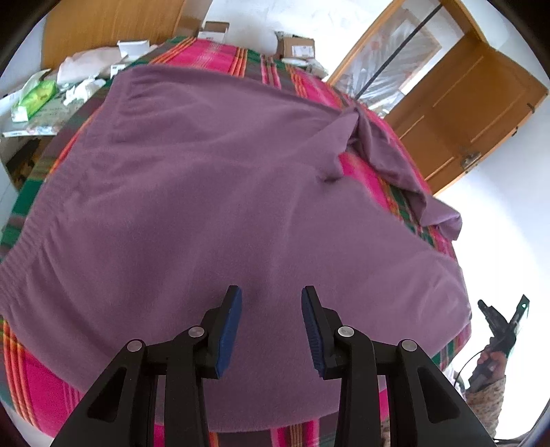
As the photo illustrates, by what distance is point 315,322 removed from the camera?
0.09 meters

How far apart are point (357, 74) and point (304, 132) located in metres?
1.80

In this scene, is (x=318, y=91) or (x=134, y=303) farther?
(x=318, y=91)

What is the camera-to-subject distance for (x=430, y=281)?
9.41 inches

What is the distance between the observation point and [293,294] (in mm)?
145

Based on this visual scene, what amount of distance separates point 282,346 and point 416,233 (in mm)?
298

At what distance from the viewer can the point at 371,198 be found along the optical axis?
0.803 feet

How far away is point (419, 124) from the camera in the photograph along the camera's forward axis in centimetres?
128.4

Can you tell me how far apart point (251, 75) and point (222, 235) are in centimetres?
35.3

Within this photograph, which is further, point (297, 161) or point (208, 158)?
point (297, 161)

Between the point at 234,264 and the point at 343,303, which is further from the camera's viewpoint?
the point at 343,303

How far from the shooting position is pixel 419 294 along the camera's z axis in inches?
8.44

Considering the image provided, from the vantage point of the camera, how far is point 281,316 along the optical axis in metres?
0.13

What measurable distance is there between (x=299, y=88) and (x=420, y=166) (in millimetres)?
1421

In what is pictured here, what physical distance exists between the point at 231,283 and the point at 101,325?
86 mm

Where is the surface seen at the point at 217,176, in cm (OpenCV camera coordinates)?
(-4.3, -4.6, 15.5)

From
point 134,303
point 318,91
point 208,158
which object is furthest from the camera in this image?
point 318,91

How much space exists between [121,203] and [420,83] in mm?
2301

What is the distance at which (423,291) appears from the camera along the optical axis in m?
0.22

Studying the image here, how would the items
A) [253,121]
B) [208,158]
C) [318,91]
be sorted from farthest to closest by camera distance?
[318,91]
[253,121]
[208,158]

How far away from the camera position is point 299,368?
122 millimetres

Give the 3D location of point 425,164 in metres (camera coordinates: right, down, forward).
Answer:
(1.142, -0.546, 1.240)

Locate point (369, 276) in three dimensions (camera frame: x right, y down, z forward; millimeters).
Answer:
(92, 39, 188)
